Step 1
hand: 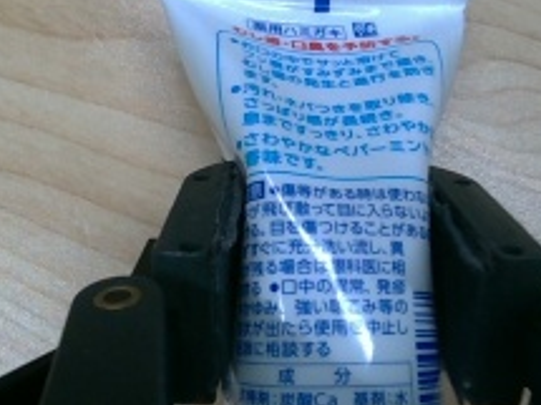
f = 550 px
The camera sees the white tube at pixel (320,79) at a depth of 3.5 in.
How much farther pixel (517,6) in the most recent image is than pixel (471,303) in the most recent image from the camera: 2.0 in.
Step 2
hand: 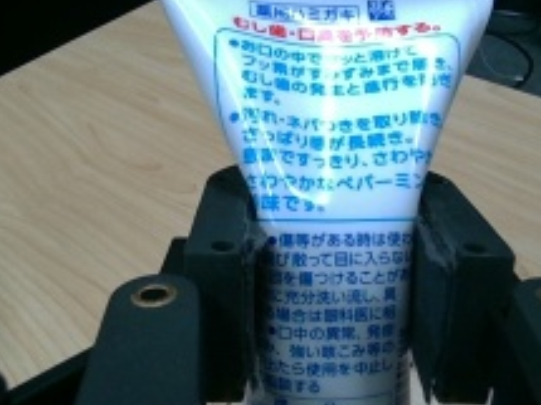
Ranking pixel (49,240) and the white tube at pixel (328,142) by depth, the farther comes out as pixel (49,240).
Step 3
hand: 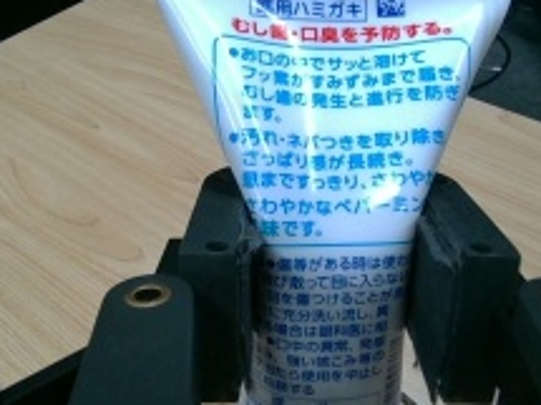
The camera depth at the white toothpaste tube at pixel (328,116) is 3.3 in.
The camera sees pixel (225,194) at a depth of 3.6 in.
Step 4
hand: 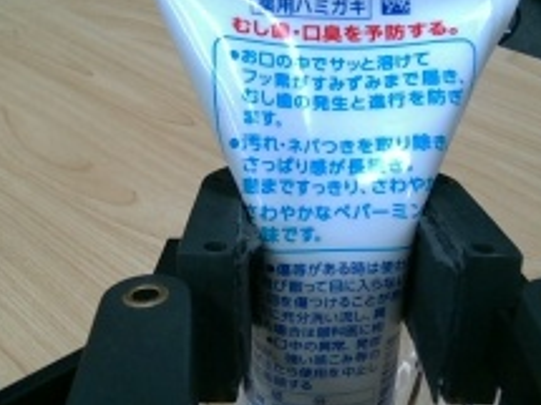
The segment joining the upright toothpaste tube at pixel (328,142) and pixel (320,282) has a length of 0.9 in.
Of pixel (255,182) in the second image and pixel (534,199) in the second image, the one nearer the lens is pixel (255,182) in the second image.
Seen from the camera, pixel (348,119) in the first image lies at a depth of 3.4 in.
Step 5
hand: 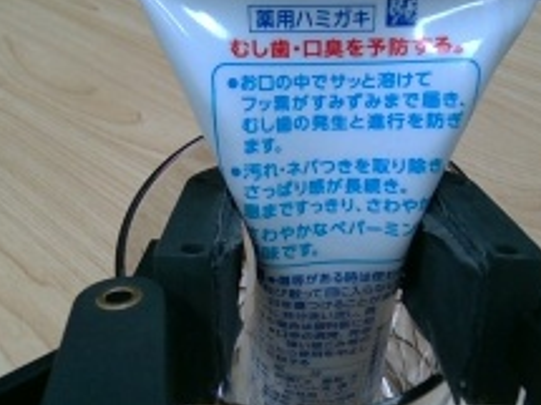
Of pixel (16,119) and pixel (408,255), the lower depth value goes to pixel (408,255).
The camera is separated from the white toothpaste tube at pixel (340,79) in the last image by 3.1 in.
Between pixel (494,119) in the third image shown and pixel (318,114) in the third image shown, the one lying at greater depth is pixel (494,119) in the third image shown.
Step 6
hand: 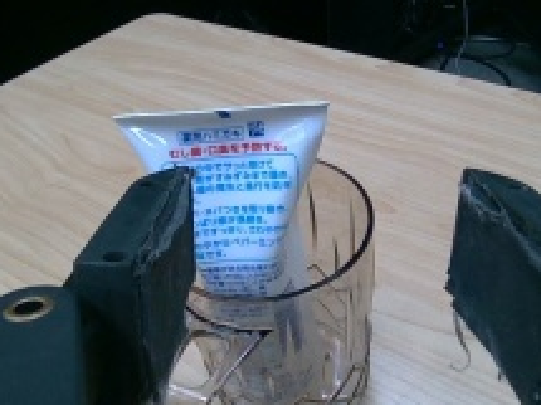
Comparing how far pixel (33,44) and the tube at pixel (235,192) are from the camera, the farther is pixel (33,44).
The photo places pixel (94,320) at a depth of 2.9 in.
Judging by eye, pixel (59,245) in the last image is 14.0 in from the camera.
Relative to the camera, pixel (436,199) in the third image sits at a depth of 3.5 in.
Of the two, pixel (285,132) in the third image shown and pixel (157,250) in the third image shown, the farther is pixel (157,250) in the third image shown.
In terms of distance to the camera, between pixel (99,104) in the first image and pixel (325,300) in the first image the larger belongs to pixel (99,104) in the first image.
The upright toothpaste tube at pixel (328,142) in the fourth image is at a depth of 3.3 in.
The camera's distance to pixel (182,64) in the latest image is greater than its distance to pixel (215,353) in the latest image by 14.3 in.
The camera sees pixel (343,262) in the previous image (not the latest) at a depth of 3.4 in.
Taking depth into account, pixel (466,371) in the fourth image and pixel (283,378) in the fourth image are 1.1 in apart.
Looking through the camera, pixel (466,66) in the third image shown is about 3.3 in away.
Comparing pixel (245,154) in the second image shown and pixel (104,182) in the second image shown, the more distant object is pixel (104,182) in the second image shown.
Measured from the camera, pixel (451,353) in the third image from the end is 3.0 in away.
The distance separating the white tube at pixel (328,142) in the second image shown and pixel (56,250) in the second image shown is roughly 12.5 in.
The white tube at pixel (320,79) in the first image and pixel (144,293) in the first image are 1.7 in apart.
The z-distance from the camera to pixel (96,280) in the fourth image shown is 10.4 in.
